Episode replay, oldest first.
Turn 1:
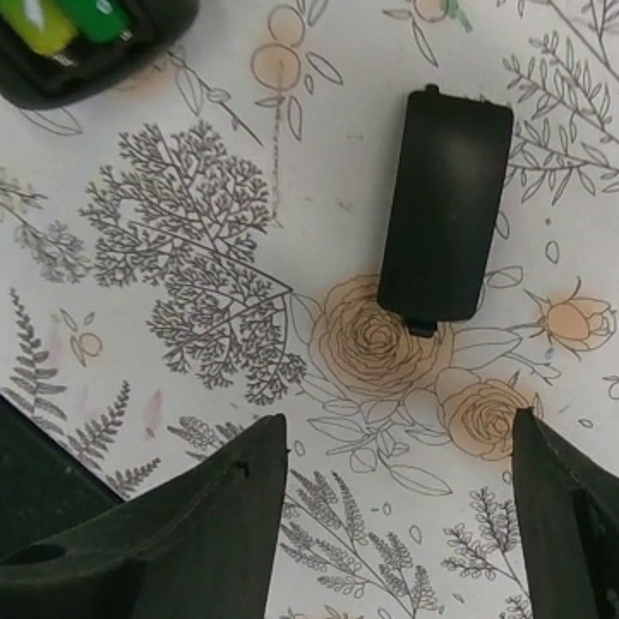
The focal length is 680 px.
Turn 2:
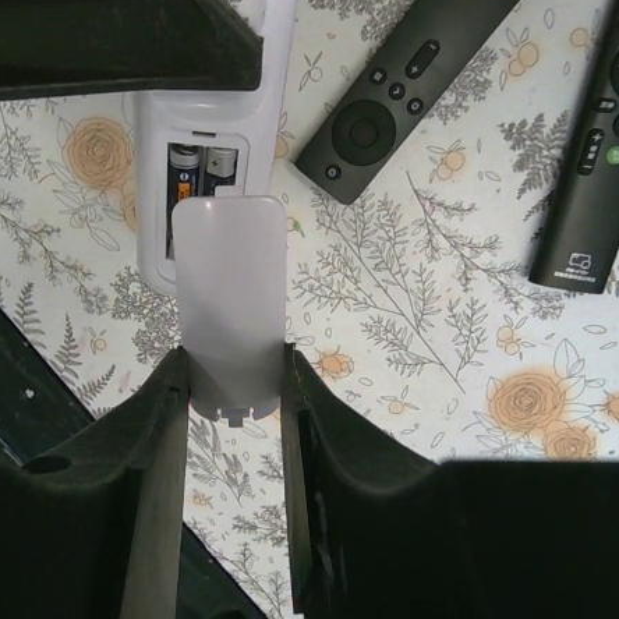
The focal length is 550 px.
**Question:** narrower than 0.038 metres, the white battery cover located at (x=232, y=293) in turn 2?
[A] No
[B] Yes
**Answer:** B

